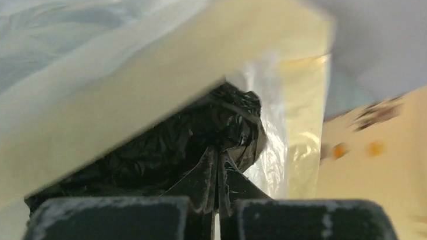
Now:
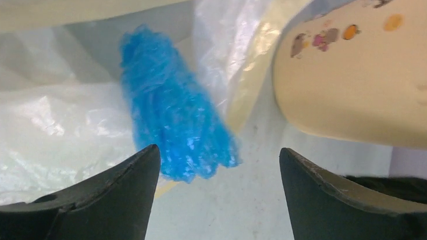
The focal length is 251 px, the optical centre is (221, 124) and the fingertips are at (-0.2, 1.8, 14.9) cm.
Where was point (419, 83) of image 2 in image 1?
[409, 212]
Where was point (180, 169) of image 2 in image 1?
out of view
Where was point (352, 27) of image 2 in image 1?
[339, 146]
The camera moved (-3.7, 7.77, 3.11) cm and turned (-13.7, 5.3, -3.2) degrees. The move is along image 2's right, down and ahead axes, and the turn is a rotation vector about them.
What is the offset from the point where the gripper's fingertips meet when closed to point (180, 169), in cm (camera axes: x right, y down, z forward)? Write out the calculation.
Match in image 1: out of view, so can't triangulate
Depth by eye: about 19.2 cm
Right of the camera = (x - centre x) * depth / focal length = (180 - 221) * 19.2 / 251 = -3.1 cm
Down from the camera = (y - centre y) * depth / focal length = (169 - 124) * 19.2 / 251 = 3.4 cm
From the fingertips = (right, down, depth) - fingertips = (-3.1, 3.4, 19.2) - (-0.2, 1.8, 14.9) = (-2.9, 1.6, 4.3) cm
If I closed now, would that point be between the fingertips? no
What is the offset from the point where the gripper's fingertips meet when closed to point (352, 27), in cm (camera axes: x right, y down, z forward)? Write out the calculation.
Match in image 1: (339, 146)
Lens distortion: small
With the camera's turn undone = (339, 146) rotated by (13.7, -5.3, 3.2) degrees = (312, 92)
Parallax in y = 92 - 27 = 65 px
Pixels from centre = 92 - 124 = -32 px
Depth = (focal length * move down - pixels from centre * move ahead) / parallax = (251 * 7.77 - (-32) * 3.11) / 65 = (1950.27 - (-99.52)) / 65 = 2049.79 / 65 = 31.5 cm
Right of the camera: about 16.7 cm
Down from the camera: about -12.4 cm
From the fingertips = (right, down, depth) - fingertips = (16.7, -12.4, 31.5) - (-0.2, 1.8, 14.9) = (16.9, -14.2, 16.6) cm
If I closed now, would that point be between the fingertips? no
